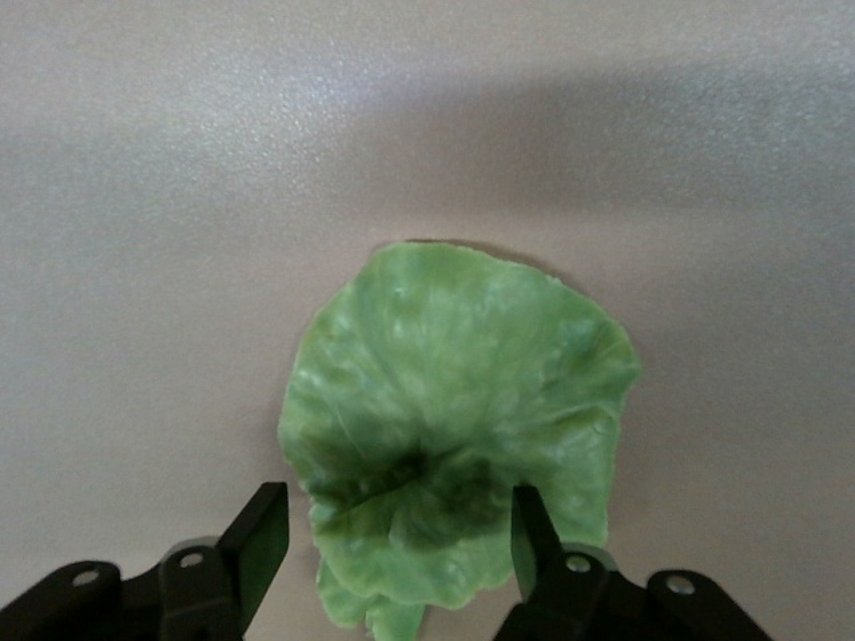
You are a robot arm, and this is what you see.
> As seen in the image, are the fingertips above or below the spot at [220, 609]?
In the image, the fingertips are above the spot at [220, 609].
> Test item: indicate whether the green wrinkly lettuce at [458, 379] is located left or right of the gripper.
Hmm, right.
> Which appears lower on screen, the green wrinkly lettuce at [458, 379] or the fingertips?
In the photo, the fingertips appear lower than the green wrinkly lettuce at [458, 379].
